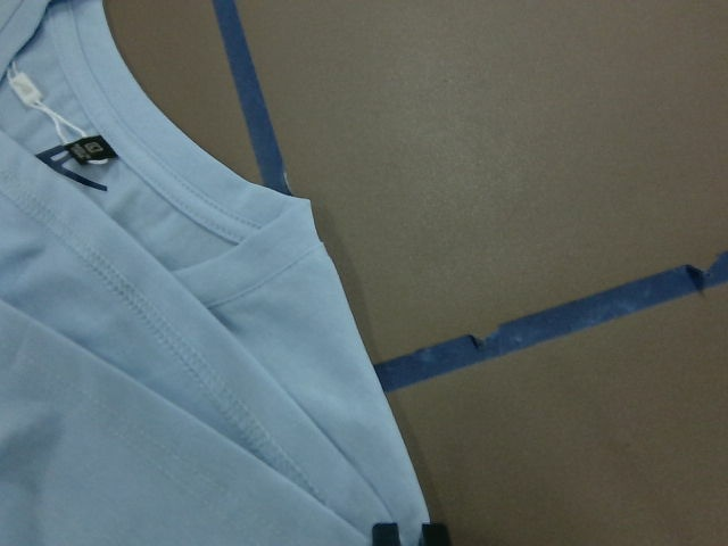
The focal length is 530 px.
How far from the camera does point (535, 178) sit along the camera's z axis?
0.650ft

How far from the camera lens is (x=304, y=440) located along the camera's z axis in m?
0.165

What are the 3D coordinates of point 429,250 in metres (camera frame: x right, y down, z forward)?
(0.023, -0.007, 0.190)

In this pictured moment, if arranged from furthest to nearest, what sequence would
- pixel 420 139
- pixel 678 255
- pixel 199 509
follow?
pixel 420 139
pixel 678 255
pixel 199 509

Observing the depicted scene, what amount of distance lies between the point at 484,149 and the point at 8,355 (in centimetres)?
19.0

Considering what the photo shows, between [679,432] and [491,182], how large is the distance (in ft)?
0.339

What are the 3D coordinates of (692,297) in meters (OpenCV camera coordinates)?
(0.109, 0.009, 0.176)

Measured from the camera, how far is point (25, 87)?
9.16 inches

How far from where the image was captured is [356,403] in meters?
0.168

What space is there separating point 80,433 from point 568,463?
0.512ft

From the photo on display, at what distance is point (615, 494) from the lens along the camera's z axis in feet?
0.509

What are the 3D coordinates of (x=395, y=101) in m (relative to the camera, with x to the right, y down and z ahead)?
(0.012, -0.070, 0.216)

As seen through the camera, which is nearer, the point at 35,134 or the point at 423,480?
the point at 423,480

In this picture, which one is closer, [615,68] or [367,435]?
[367,435]

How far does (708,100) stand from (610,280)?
89mm

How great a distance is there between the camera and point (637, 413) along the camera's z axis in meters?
0.163

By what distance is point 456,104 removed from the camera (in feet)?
0.698

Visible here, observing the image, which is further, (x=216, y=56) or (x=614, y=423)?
(x=216, y=56)

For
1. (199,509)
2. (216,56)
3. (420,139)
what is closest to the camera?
(199,509)

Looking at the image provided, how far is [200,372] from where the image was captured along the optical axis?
17.7 centimetres

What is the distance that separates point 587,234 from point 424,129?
0.243 feet

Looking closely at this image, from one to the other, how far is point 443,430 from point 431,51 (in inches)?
6.10

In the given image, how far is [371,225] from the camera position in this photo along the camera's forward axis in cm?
19.6
